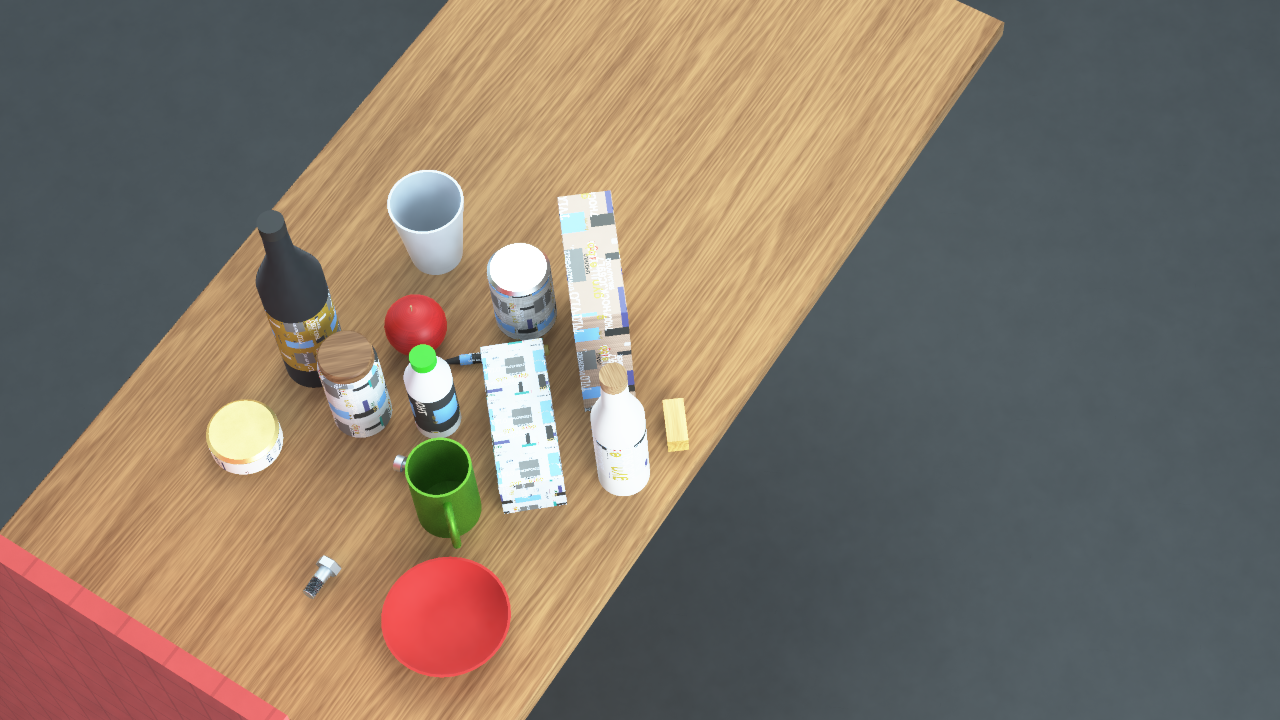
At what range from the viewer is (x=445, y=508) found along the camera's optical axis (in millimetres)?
2488

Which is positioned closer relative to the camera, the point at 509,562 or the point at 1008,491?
the point at 509,562

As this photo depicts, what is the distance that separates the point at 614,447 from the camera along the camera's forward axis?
248.2cm

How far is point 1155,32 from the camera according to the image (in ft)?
13.09

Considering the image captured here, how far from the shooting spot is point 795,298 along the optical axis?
2707 millimetres

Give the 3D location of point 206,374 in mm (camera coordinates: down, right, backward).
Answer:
(17, -516, -2691)

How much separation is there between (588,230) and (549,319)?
0.640ft

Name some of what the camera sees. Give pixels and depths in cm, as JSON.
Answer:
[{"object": "block", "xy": [675, 424], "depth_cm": 260.2}, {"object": "jar", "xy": [354, 384], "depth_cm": 253.1}]

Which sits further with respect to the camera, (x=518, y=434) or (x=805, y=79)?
(x=805, y=79)

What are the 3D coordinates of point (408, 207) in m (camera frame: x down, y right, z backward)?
(-0.183, -0.278, -2.717)

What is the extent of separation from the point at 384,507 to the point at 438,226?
37.6cm

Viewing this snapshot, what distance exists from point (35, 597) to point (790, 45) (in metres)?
1.32

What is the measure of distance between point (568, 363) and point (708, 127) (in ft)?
1.24

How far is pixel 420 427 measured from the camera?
2624 mm

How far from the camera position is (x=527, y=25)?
2.93 metres

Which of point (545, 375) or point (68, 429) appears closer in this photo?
point (545, 375)

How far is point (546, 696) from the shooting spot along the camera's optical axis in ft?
11.24

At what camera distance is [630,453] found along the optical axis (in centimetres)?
250.0
